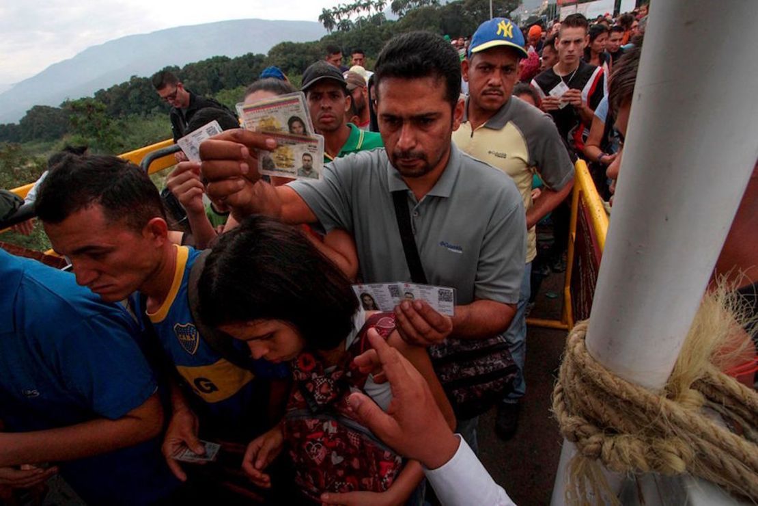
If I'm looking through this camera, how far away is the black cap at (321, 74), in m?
about 1.59 meters

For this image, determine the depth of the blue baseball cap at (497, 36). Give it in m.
about 1.44 meters

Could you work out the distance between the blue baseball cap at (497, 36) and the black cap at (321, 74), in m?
about 0.57 meters

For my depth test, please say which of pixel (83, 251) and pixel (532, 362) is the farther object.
pixel (532, 362)

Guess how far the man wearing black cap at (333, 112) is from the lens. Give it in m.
about 1.54 meters

